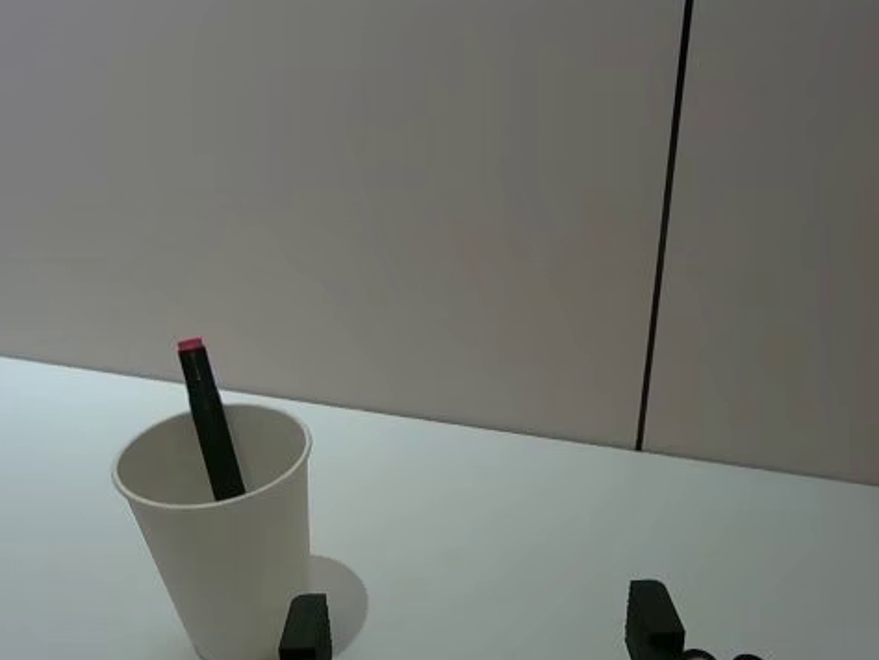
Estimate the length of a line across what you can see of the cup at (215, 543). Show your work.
Actual size ~ 7.2 cm
Edges: (160, 570), (307, 499)
Apparent size = sqrt((307 - 160)**2 + (570 - 499)**2) = 163 px
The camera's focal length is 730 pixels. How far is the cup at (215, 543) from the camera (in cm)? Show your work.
Depth = focal length * actual size / apparent size = 730 * 7.2 / 163 = 32.2 cm
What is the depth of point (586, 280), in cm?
48.0
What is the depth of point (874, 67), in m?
0.371
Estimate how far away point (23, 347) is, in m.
0.660
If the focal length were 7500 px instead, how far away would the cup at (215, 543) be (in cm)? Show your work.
Depth = focal length * actual size / apparent size = 7500 * 7.2 / 163 = 331.3 cm
